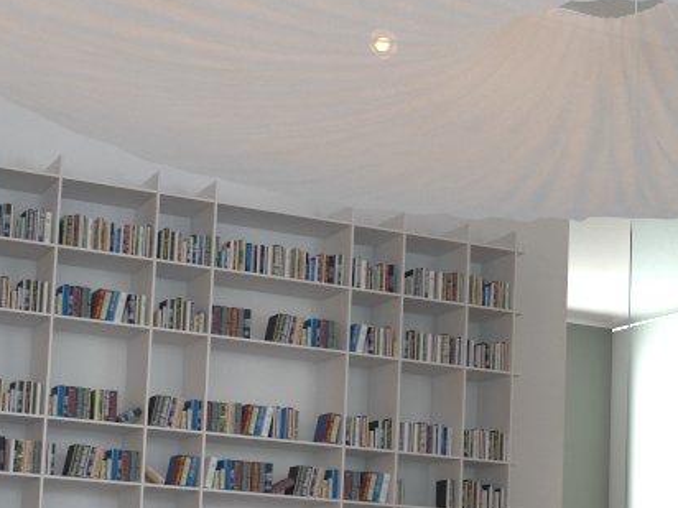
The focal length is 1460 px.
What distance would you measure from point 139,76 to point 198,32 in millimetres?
128

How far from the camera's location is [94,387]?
15.9ft

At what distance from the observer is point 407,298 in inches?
206

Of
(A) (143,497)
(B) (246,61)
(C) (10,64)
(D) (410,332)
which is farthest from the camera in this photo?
(D) (410,332)

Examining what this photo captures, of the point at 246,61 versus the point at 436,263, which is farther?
the point at 436,263

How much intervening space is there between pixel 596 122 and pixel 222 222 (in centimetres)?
382

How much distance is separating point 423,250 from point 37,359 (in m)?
1.55

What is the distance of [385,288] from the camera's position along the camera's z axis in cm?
520

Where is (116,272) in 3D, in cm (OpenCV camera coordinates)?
(-76, 6, 497)

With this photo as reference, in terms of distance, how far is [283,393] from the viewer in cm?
516

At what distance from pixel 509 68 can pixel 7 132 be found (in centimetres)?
378

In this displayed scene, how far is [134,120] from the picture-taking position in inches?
56.5

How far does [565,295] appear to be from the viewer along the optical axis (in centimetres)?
579

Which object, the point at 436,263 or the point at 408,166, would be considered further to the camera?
the point at 436,263

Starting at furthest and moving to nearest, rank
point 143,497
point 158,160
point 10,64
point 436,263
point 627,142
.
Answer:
point 436,263 → point 143,497 → point 158,160 → point 627,142 → point 10,64

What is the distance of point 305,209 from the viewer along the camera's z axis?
5.36m

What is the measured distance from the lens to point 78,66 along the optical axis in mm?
1308

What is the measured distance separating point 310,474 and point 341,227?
890 millimetres

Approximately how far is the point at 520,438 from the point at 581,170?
417 centimetres

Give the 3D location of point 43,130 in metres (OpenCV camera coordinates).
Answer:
(-1.00, -0.42, 4.97)

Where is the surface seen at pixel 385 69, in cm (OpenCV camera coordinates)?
(4, -15, 126)

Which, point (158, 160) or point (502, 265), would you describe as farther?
point (502, 265)

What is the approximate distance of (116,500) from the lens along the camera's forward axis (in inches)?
189
